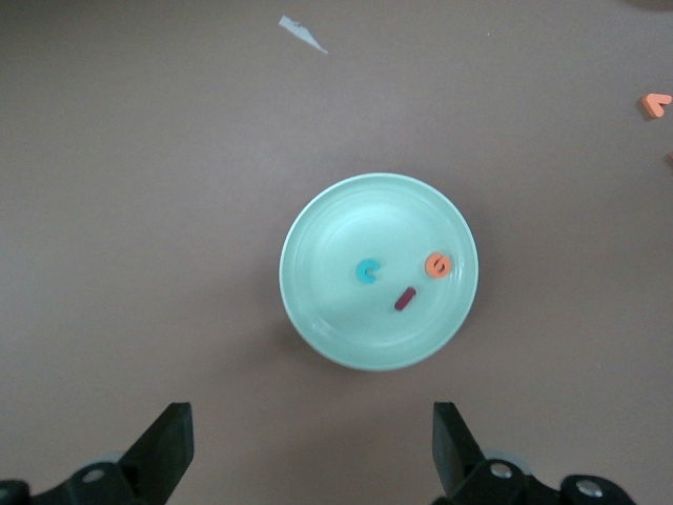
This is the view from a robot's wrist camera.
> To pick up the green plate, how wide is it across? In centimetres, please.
around 19.6 cm
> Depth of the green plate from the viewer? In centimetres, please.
around 41.5 cm
